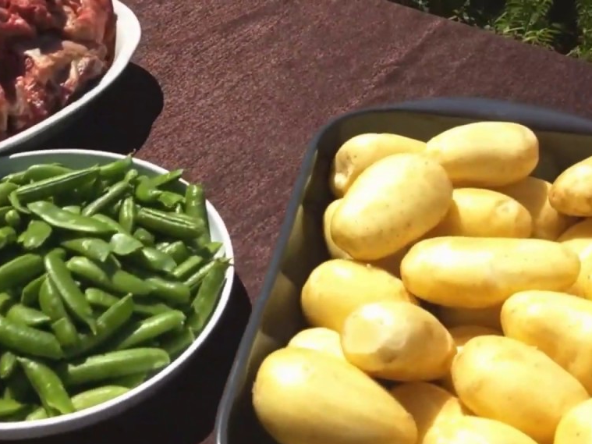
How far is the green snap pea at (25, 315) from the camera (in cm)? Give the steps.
Endpoints: (8, 308), (48, 323)
True size ≈ 4.2 cm
Apparent size = sqrt((48 - 8)^2 + (323 - 308)^2) = 43 px
Focal length ≈ 800 px
Depth = focal length * true size / apparent size = 800 * 4.2 / 43 = 78.1 cm
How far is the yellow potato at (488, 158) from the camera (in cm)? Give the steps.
Endpoints: (424, 152), (539, 152)
True size ≈ 10.7 cm
Apparent size = 539 - 424 = 115 px
Depth = focal length * true size / apparent size = 800 * 10.7 / 115 = 74.4 cm
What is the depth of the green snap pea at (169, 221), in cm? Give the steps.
Endpoints: (135, 218), (203, 230)
True size ≈ 7.7 cm
Apparent size = sqrt((203 - 135)^2 + (230 - 218)^2) = 69 px
Depth = focal length * true size / apparent size = 800 * 7.7 / 69 = 89.3 cm
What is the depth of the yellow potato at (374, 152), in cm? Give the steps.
Endpoints: (332, 192), (424, 141)
True size ≈ 10.2 cm
Apparent size = sqrt((424 - 332)^2 + (192 - 141)^2) = 105 px
Depth = focal length * true size / apparent size = 800 * 10.2 / 105 = 77.7 cm
